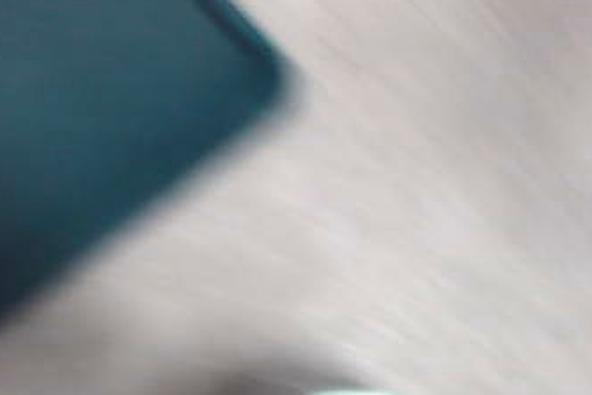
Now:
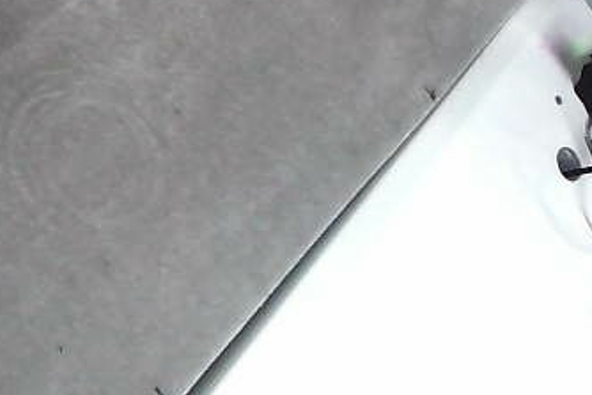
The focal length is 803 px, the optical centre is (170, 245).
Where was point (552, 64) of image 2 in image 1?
out of view
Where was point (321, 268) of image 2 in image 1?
out of view
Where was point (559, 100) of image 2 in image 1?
out of view
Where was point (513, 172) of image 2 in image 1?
out of view
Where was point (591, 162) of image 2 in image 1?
out of view
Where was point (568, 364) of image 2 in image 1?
out of view
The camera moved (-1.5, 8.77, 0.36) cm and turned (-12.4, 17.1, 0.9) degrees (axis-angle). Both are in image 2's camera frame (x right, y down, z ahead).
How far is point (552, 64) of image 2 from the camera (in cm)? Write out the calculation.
Match in image 1: out of view, so can't triangulate
Depth ≈ 46.8 cm
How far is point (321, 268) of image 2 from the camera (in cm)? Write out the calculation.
Match in image 1: out of view, so can't triangulate
Depth ≈ 36.2 cm
